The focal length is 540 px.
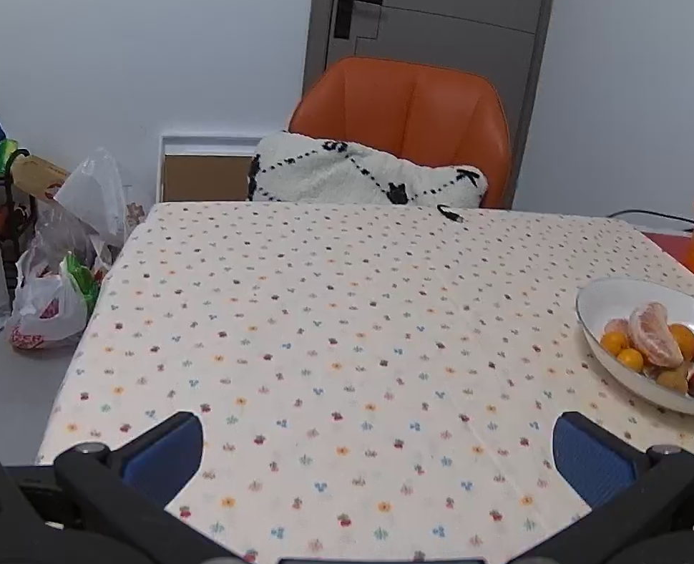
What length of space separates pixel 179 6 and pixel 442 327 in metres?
1.582

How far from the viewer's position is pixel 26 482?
0.083 meters

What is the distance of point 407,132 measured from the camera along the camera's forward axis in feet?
3.733

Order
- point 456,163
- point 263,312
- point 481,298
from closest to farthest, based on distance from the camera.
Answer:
point 263,312 < point 481,298 < point 456,163

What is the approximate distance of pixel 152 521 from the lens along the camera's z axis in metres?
0.071

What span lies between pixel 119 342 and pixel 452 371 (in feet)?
0.860

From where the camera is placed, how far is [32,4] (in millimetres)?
1411

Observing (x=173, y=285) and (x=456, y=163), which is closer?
(x=173, y=285)

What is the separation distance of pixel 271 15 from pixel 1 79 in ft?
3.280

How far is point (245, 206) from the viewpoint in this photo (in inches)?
26.06

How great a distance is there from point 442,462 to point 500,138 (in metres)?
0.860

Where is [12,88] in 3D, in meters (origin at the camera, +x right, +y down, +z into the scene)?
(-1.199, -0.685, 1.530)

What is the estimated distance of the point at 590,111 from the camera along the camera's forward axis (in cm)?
155.4

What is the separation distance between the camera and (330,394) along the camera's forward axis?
37.0 cm

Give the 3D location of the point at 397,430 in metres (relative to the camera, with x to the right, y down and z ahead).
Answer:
(0.033, 0.098, 0.343)

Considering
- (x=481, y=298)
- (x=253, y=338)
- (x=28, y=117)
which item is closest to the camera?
(x=253, y=338)

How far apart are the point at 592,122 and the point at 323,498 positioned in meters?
1.628

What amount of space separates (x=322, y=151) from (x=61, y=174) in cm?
107.9

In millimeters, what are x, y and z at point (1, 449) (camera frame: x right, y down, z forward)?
(-908, 427, 1123)

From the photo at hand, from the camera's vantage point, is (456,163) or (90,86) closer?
(456,163)

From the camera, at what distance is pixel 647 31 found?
123.5 centimetres

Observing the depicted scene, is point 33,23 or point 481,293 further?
point 33,23

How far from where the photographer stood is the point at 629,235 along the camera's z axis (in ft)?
2.401
